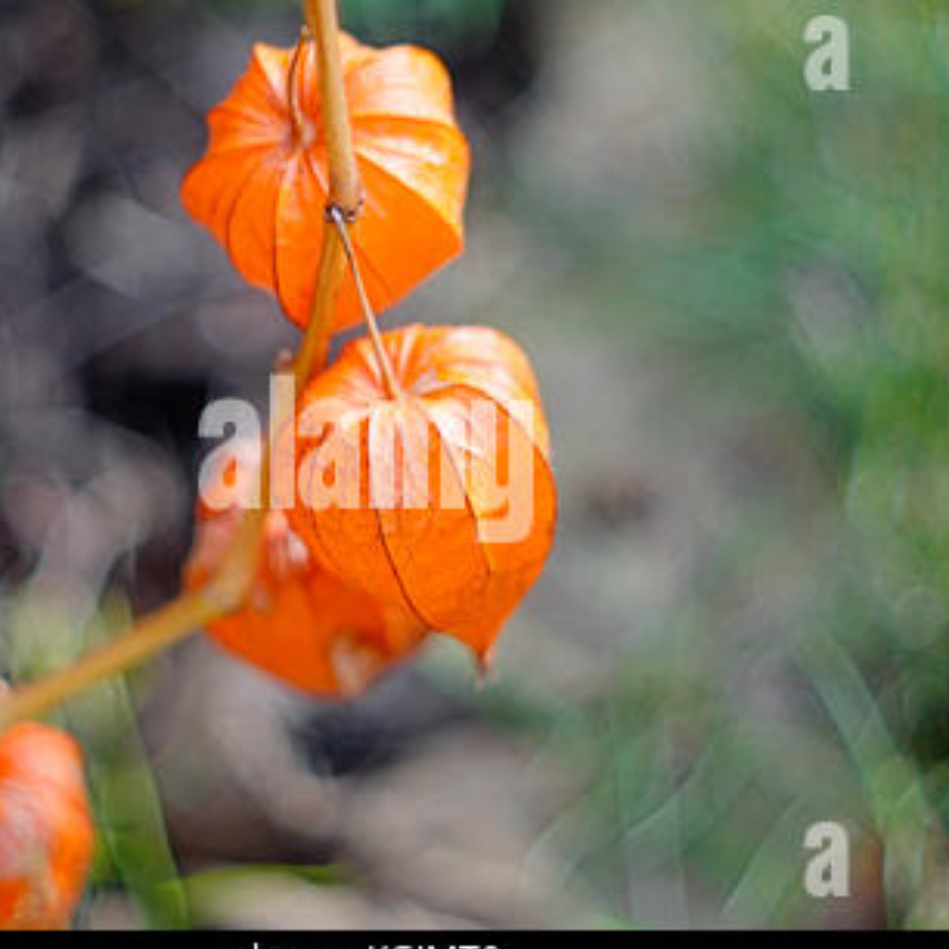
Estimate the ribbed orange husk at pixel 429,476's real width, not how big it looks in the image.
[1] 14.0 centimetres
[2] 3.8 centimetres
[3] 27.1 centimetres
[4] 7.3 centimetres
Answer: 2
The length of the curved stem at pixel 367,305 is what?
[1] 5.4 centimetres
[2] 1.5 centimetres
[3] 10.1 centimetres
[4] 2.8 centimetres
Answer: 4
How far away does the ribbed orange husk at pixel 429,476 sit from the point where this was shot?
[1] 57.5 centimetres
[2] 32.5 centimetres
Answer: 2
